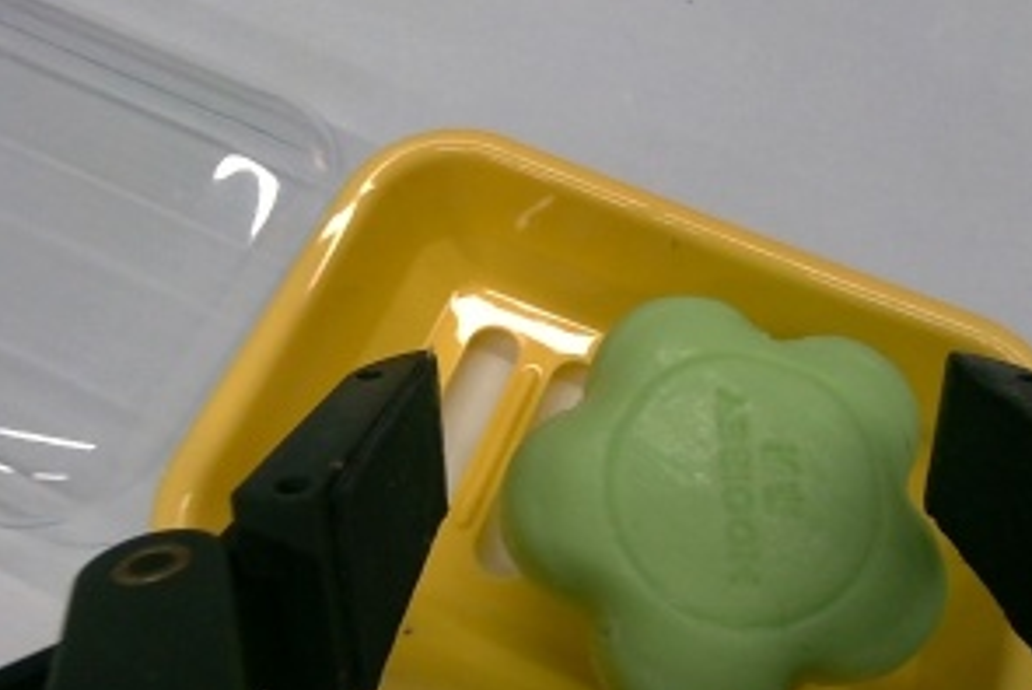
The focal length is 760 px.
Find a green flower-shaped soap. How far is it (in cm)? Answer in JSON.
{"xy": [729, 534], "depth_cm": 10.1}
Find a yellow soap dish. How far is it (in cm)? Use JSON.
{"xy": [407, 218], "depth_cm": 13.6}
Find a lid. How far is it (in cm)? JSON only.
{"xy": [57, 306], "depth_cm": 15.5}
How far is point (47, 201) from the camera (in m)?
0.163
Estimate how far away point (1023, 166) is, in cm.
18.4
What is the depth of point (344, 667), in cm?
6.9
